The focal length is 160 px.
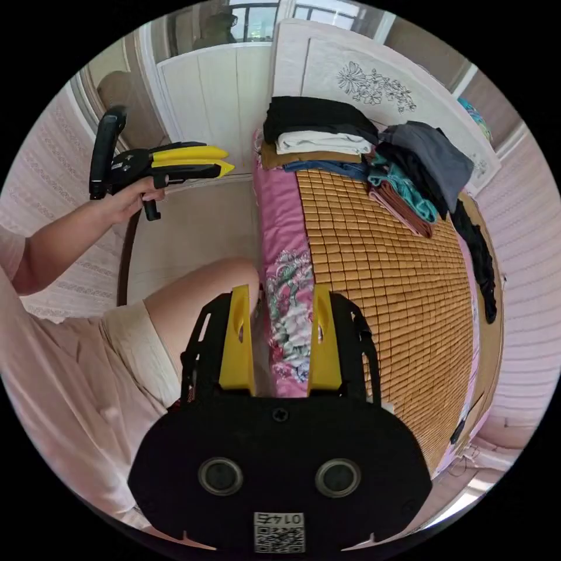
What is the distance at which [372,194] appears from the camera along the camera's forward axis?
471 mm

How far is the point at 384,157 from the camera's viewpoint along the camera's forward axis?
386 millimetres

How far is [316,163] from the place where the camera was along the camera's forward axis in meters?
0.46
